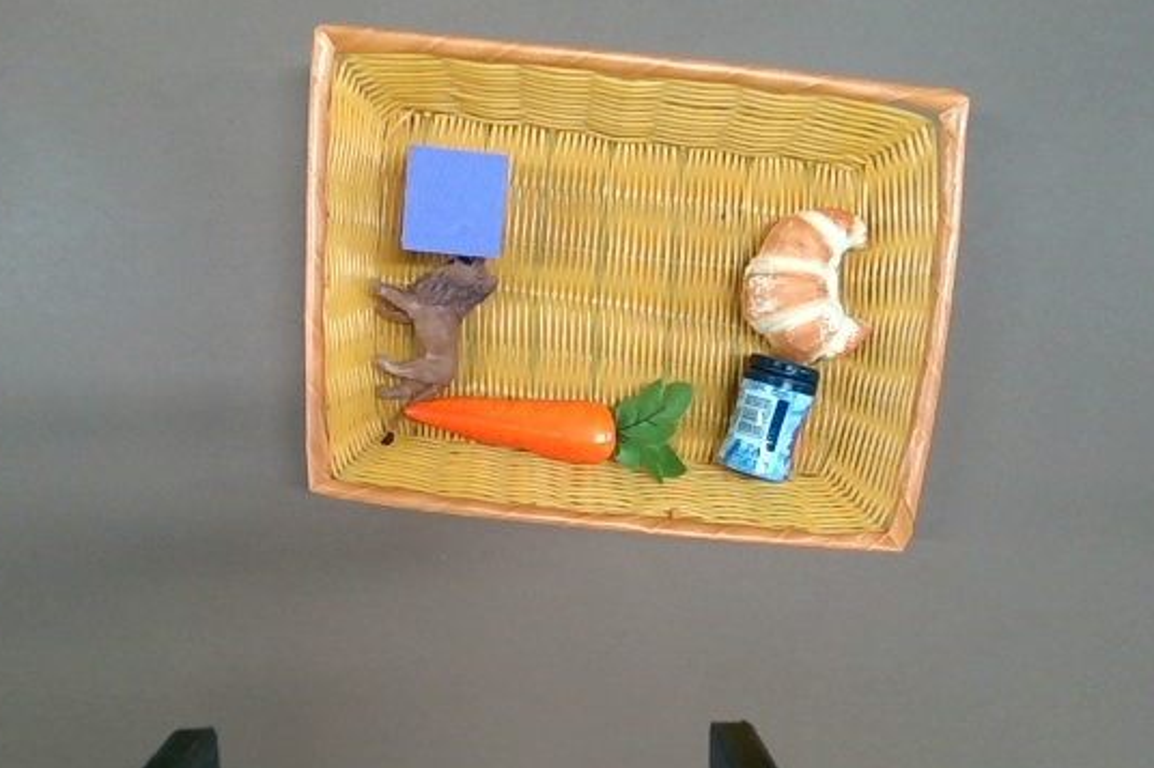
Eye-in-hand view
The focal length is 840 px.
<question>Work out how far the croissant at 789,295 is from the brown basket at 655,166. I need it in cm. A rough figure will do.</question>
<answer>12</answer>
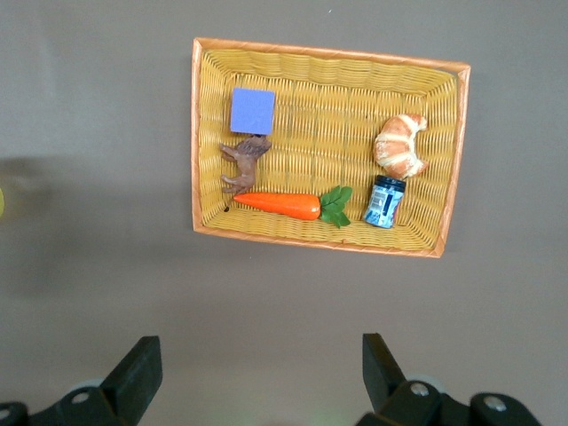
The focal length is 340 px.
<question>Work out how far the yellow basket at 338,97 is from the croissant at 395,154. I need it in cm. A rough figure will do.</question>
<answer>13</answer>
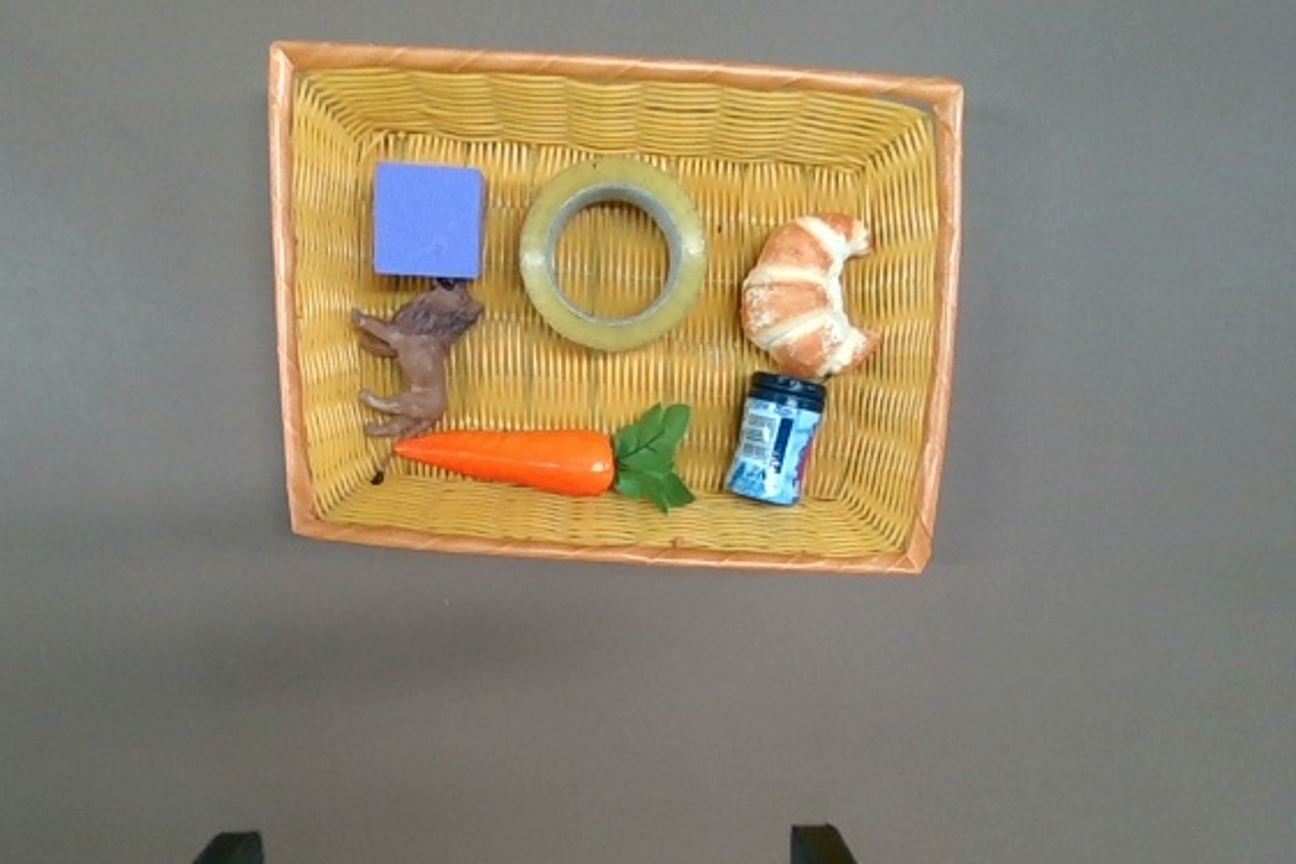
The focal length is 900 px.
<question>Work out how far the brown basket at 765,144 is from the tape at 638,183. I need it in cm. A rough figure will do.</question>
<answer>9</answer>
